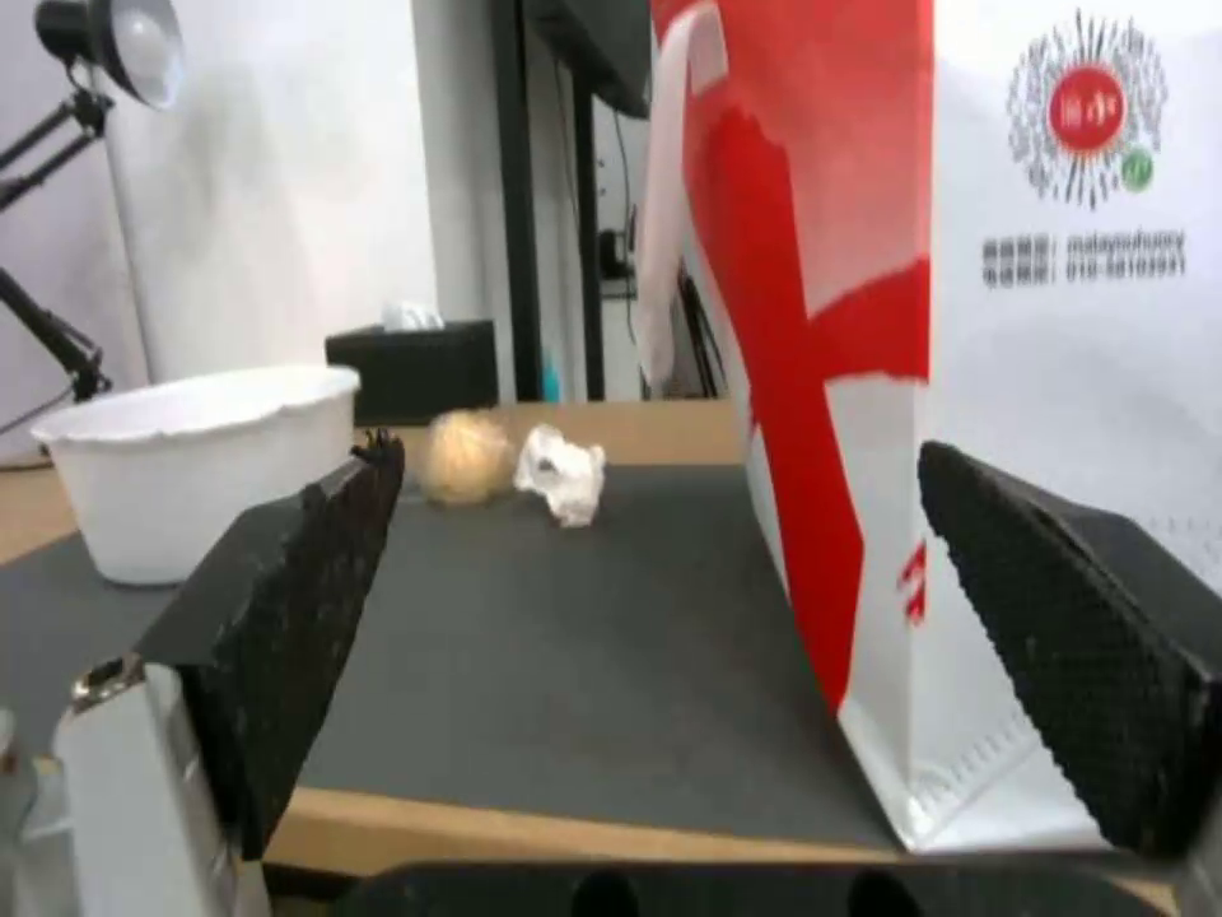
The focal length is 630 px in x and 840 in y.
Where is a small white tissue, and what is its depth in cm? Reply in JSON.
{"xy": [558, 469], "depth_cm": 51.2}
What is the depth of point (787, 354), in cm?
24.6
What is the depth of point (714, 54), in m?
0.256
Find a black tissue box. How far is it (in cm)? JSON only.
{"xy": [418, 373], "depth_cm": 84.1}
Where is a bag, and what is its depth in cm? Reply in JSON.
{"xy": [948, 214], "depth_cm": 19.4}
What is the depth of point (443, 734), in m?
0.303
